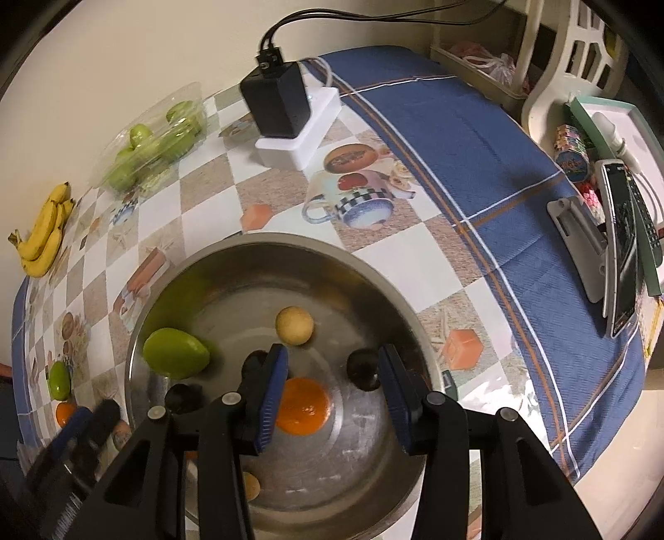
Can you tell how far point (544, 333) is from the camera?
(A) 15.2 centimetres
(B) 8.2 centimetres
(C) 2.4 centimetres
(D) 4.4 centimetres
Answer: (A) 15.2 centimetres
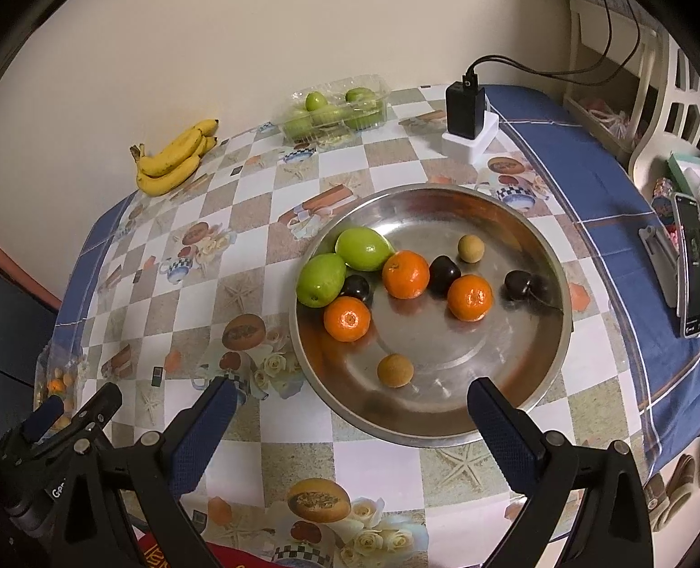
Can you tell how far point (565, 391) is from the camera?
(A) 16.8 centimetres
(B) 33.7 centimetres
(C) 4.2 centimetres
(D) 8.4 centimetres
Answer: (A) 16.8 centimetres
